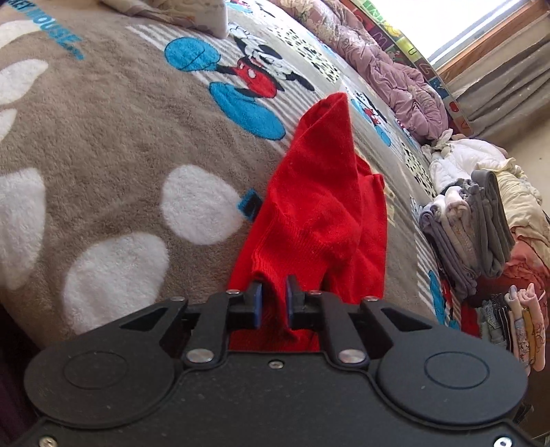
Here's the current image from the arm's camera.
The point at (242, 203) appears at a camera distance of 22.7 centimetres.
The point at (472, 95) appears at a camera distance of 124.2 centimetres.
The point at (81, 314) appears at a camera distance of 11.1 centimetres.
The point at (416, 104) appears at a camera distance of 121.4 centimetres.
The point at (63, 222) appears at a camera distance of 12.2 centimetres.
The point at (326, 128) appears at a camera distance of 26.3 centimetres.
